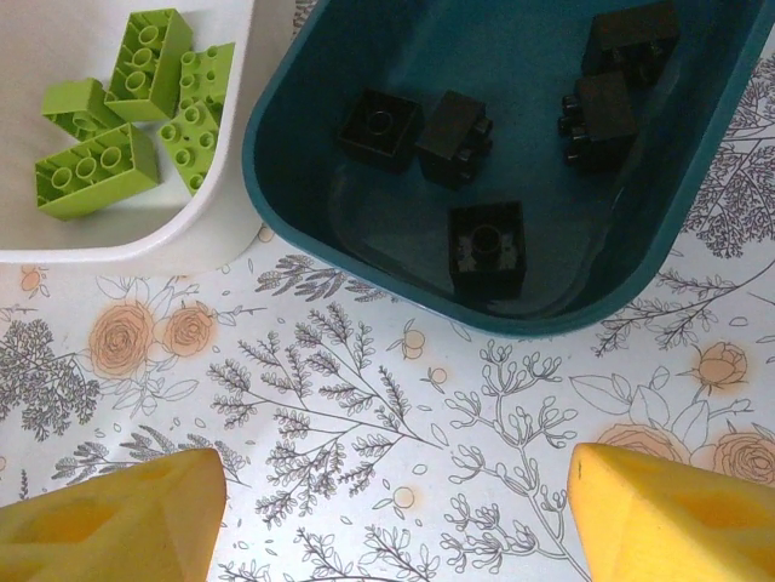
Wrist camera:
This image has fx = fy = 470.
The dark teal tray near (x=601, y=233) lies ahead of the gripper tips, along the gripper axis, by 5.3 inches.
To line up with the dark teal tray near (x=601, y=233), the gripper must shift right.
